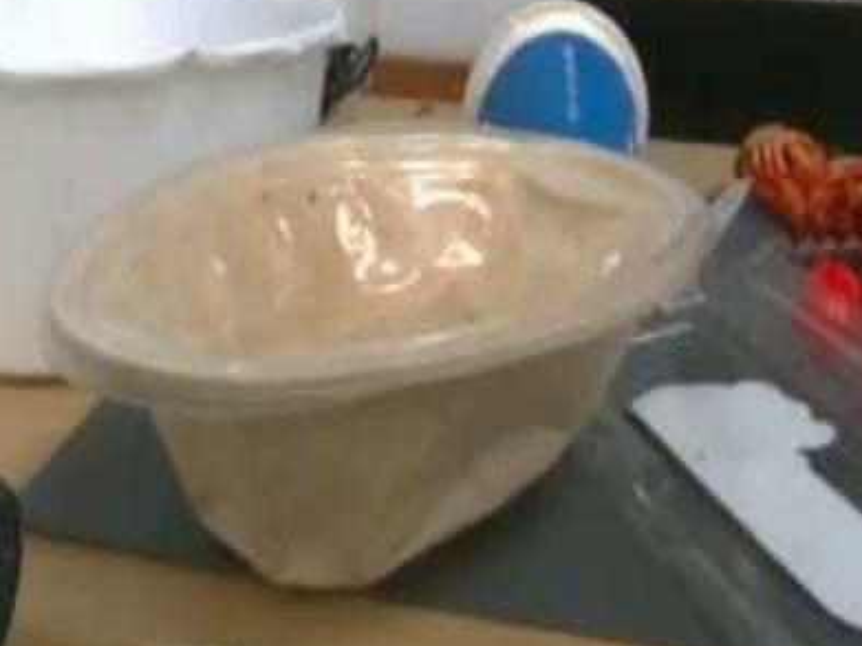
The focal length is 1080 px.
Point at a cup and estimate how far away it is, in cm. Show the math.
Position in the image: (561, 76)
Edge pixels: (479, 53), (645, 85)
Size in the image = √((645 − 479)² + (85 − 53)²) = 169 px
Actual size ≈ 7.9 cm
Depth = focal length × actual size ÷ size in the image = 1080 × 7.9 ÷ 169 = 50.5 cm
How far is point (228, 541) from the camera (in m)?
0.286
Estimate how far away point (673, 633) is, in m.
0.278
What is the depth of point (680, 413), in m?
0.373
